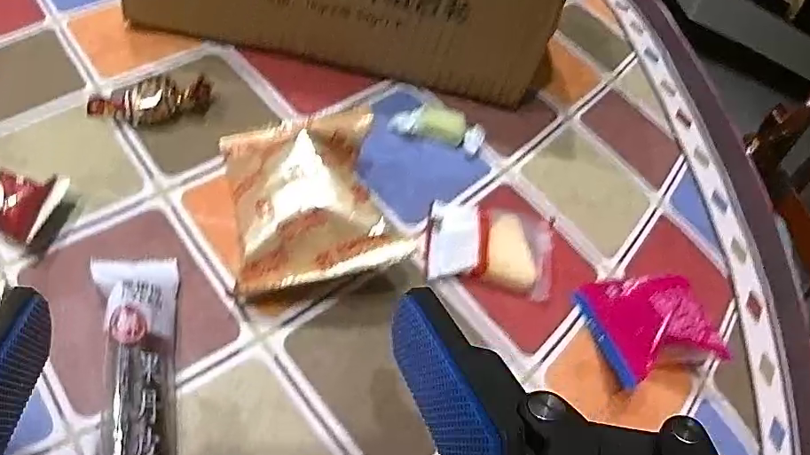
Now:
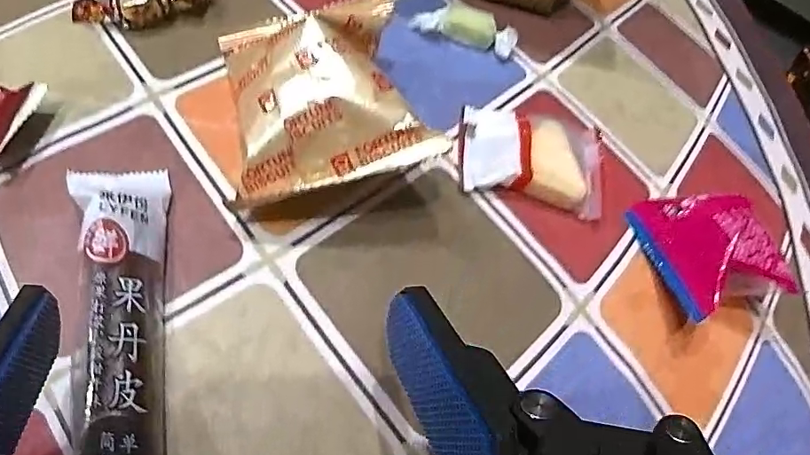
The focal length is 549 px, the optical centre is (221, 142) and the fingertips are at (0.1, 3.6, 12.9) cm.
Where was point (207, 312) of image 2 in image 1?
[211, 380]
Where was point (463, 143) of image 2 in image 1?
[430, 236]
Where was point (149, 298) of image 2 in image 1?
[163, 369]
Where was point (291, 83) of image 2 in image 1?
[283, 192]
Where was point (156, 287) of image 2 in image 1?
[168, 360]
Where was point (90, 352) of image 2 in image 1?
[116, 413]
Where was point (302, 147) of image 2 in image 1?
[292, 247]
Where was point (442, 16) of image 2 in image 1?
[418, 117]
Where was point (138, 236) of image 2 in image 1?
[154, 318]
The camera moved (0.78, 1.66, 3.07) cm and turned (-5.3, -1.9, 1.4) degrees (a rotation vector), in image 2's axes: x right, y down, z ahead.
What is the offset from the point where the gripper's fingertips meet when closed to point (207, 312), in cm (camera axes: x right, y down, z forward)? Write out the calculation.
Match in image 1: (211, 380)
Lens distortion: small
With the camera's turn undone = (211, 380) rotated by (5.3, 1.9, -1.4) degrees = (234, 322)
Disparity in x = 234 - 207 = 27 px
Pixels from centre = 234 - 221 = 13 px
Depth = (focal length * move right - pixels from centre * move ahead) / disparity = (549 * 0.78 - 13 * 3.07) / 27 = (428.22 - 39.91) / 27 = 388.31 / 27 = 14.4 cm
Right of the camera = (x - centre x) * depth / focal length = (207 - 221) * 14.4 / 549 = -0.4 cm
Down from the camera = (y - centre y) * depth / focal length = (312 - 142) * 14.4 / 549 = 4.5 cm
Offset = (right, down, depth) - fingertips = (-0.4, 4.5, 14.4) - (0.1, 3.6, 12.9) = (-0.5, 0.9, 1.5) cm
If I closed now, would that point be between the fingertips? maybe
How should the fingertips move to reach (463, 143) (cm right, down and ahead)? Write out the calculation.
Match in image 1: (430, 236)
Lens distortion: too large to triangulate
Depth by eye ~ 18.2 cm
Right of the camera ~ 8.6 cm
Down from the camera ~ 0.0 cm
Offset = (right, down, depth) - fingertips = (8.6, 0.0, 18.2) - (0.1, 3.6, 12.9) = (8.5, -3.6, 5.3) cm
If I closed now, would that point be between the fingertips? no
